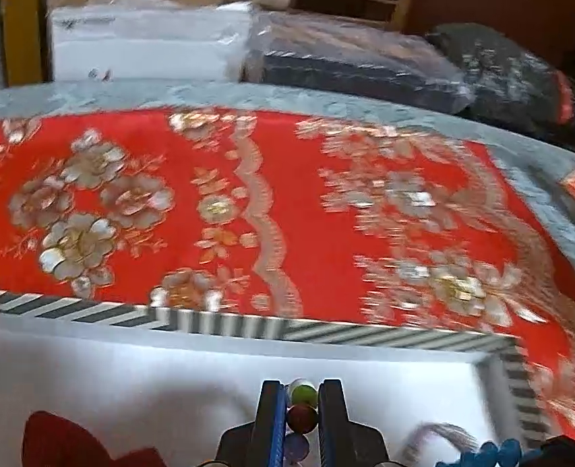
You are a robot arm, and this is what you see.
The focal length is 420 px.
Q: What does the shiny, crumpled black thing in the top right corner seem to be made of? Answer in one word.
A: Plastic
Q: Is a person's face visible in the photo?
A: No, there is no face in the photo.
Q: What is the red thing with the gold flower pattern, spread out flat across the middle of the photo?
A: A tablecloth
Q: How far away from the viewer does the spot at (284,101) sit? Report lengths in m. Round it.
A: 0.46 m.
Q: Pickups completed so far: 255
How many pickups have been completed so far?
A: 255 pickups
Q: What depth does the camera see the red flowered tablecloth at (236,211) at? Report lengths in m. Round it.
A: 0.31 m.
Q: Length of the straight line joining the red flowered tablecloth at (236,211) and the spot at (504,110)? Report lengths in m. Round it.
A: 0.60 m.
